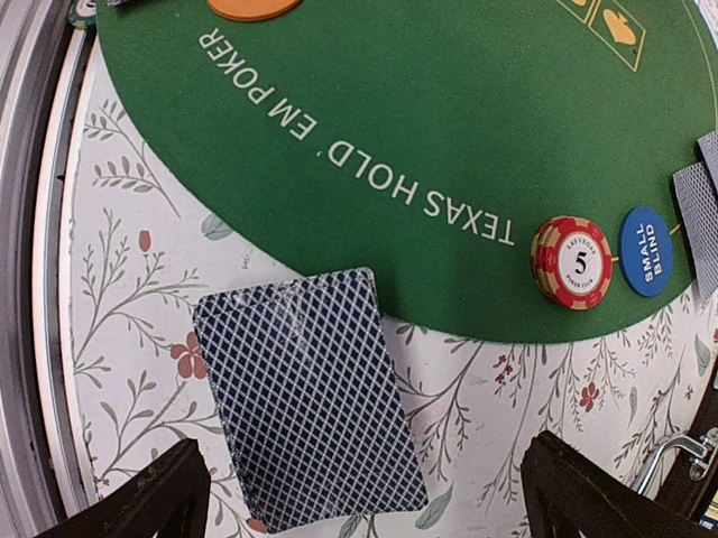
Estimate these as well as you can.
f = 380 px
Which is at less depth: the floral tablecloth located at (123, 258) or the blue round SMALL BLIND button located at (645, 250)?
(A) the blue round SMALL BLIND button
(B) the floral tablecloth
(B)
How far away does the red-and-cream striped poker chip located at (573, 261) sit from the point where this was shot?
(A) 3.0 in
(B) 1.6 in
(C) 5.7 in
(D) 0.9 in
(C)
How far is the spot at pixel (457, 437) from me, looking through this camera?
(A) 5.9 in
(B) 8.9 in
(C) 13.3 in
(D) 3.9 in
(A)
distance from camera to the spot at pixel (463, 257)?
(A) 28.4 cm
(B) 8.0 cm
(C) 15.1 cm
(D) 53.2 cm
(C)
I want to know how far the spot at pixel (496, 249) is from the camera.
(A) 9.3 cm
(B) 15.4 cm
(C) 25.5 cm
(B)
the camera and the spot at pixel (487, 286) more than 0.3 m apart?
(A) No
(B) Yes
(A)
